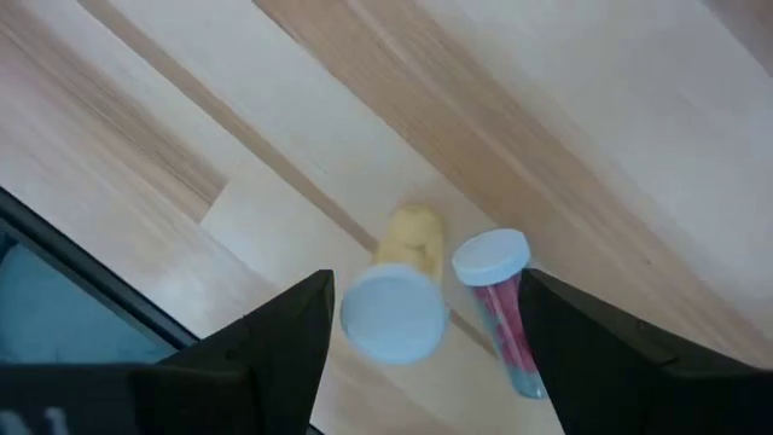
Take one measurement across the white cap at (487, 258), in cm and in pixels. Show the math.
Real span: about 2.6 cm
Endpoints: (454, 270), (528, 245)
Apparent span = sqrt((528 - 454)^2 + (270 - 245)^2) = 78 px
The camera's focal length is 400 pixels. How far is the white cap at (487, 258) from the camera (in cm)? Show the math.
Depth = focal length * real span / apparent span = 400 * 2.6 / 78 = 13.3 cm
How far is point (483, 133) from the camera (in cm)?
13.8
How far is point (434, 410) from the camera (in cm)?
19.0
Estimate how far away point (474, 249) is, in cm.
14.2
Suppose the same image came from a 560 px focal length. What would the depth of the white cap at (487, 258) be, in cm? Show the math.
Depth = focal length * real span / apparent span = 560 * 2.6 / 78 = 18.7 cm
